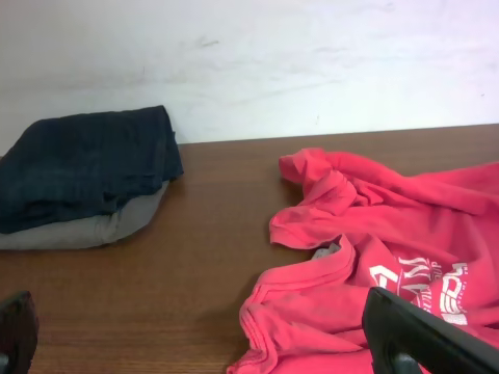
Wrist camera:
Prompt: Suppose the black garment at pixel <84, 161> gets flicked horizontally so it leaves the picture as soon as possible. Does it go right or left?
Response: Left.

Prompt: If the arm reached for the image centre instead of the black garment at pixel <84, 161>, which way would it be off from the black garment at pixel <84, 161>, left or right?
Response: Right.

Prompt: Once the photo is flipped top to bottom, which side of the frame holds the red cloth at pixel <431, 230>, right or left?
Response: Right.

